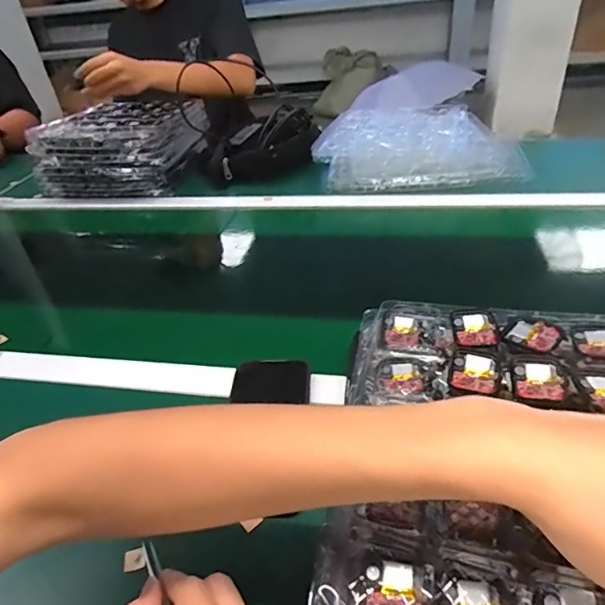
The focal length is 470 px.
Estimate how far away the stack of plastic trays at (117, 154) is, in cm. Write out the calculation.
Opposite edges: (26, 151), (206, 146)
Actual span ~ 39.1 cm
Apparent span = sqrt((206 - 26)**2 + (151 - 146)**2) = 180 px
Distance from the camera = focal length * actual span / apparent span = 470 * 39.1 / 180 = 102.1 cm
